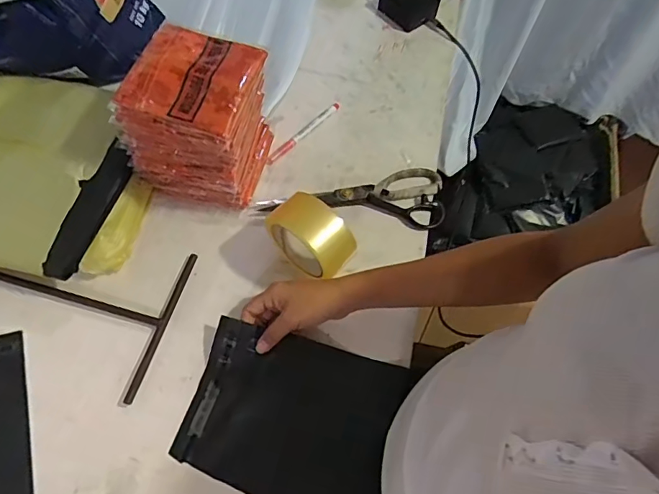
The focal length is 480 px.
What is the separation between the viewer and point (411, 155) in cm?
68.5

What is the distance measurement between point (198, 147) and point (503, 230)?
30.30 inches

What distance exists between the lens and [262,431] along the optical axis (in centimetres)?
51.3

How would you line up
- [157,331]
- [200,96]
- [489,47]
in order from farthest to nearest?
[489,47] → [157,331] → [200,96]

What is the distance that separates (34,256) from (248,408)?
0.289m

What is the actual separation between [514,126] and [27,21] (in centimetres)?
101.4

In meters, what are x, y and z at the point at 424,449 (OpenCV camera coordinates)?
(0.079, 0.168, 0.401)

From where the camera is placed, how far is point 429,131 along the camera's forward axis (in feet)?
2.312

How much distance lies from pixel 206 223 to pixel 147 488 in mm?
306

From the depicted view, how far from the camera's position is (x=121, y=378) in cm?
53.2

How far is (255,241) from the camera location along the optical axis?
0.620 metres

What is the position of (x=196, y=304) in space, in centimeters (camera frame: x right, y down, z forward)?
(-15.9, 6.9, 57.6)

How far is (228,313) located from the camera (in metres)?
0.576

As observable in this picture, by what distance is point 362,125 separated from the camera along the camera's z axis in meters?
0.705

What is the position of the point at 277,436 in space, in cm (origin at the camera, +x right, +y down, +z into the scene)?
(-5.5, 20.1, 51.3)

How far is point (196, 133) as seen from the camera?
494 millimetres

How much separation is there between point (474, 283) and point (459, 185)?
65.9 centimetres

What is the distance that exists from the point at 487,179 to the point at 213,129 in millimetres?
752

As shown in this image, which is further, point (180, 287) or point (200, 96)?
point (180, 287)

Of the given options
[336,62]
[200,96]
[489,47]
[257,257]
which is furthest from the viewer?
[489,47]

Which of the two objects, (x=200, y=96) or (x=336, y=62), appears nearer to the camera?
(x=200, y=96)

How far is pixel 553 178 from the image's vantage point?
1036 millimetres

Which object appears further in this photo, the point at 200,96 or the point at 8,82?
the point at 8,82
